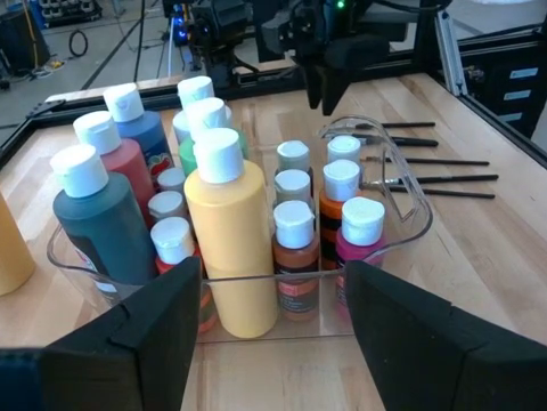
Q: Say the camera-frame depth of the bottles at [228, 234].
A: That's 21.6cm.
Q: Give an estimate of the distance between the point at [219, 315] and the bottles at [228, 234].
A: The distance is about 9.3cm.
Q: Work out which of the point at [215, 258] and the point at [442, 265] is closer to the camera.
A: The point at [215, 258], I think.
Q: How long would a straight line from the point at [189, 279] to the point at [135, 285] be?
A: Looks like 15.4cm.
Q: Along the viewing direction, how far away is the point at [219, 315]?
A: Estimated at 27.9cm.
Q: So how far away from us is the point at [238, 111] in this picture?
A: Approximately 63.3cm.
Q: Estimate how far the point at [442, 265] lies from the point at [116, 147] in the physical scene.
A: I'd say 29.0cm.
